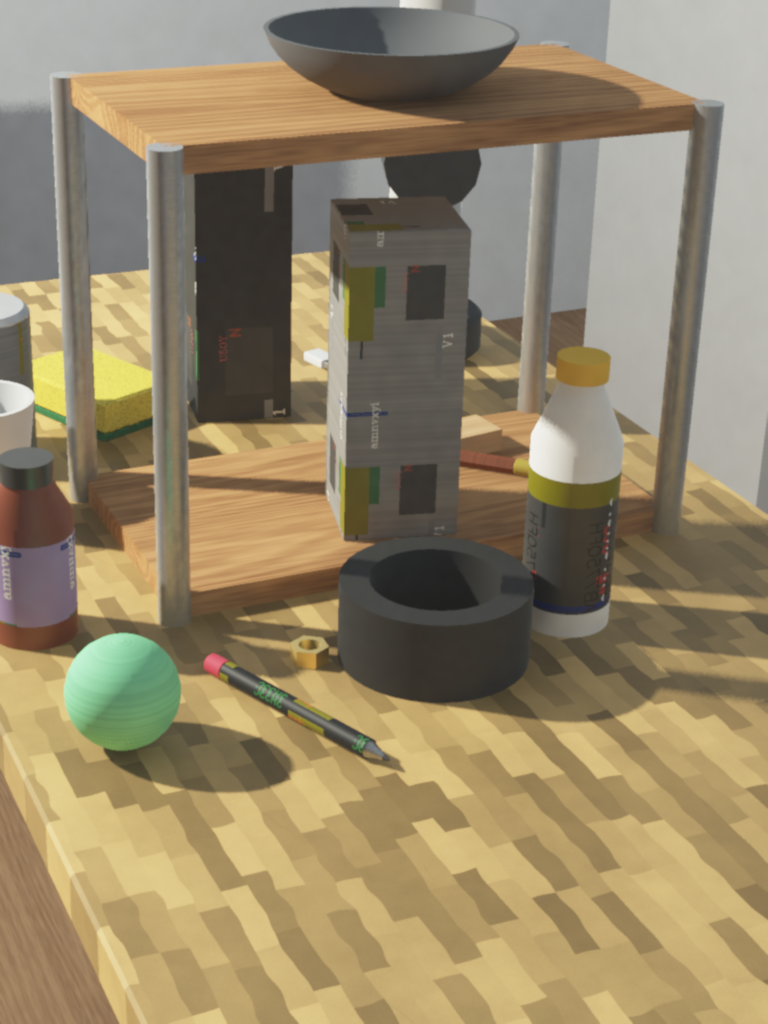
- How far does the marker at [294, 708] lie from the point of view of this shot? I need it in centimetres.
= 99.5
- Relative to the camera, is the spot at pixel [358, 888] farther off than the bottle at [574, 498]? (Y/N)
= N
- Checking: how far is the ball at [122, 692] from my camera right now? I need it in centimetres.
= 93.5
- Along the viewing direction, how far away is the spot at pixel [726, 703]? I need it in centimetres.
= 103.1
- Need depth of the spot at pixel [186, 201] from the camera. I need it in centimetres.
= 133.7
- Would the spot at pixel [494, 138] be farther from the viewpoint than the spot at pixel [544, 302]? (Y/N)
= N
- What is the depth value of the spot at pixel [357, 323]? I need it in centimetres.
= 110.6
- Quick check: how far is the ball at [122, 692] from the bottle at [574, 498]? I need it in centimetres.
= 28.4
